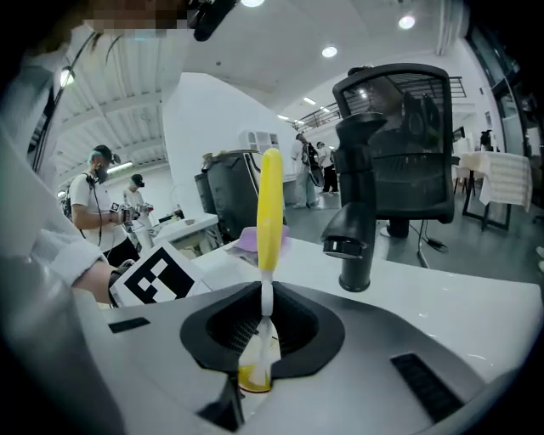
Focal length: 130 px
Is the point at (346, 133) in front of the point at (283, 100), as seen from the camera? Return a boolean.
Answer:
True
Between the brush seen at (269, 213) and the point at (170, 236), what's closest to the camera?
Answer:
brush seen at (269, 213)
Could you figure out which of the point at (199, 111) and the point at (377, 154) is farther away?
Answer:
point at (199, 111)
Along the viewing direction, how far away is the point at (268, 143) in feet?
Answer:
9.4
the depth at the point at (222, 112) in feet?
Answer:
7.2
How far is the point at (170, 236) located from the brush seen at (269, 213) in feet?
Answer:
3.2
